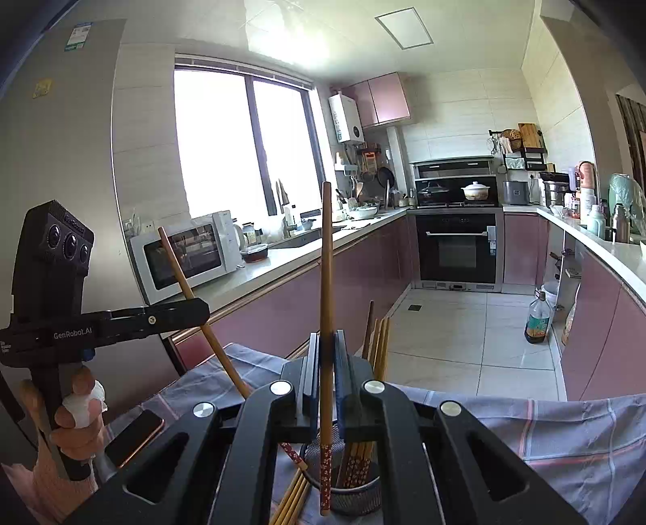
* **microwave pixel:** 185,254
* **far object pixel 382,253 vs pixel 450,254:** pixel 450,254
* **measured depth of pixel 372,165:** 251 cm
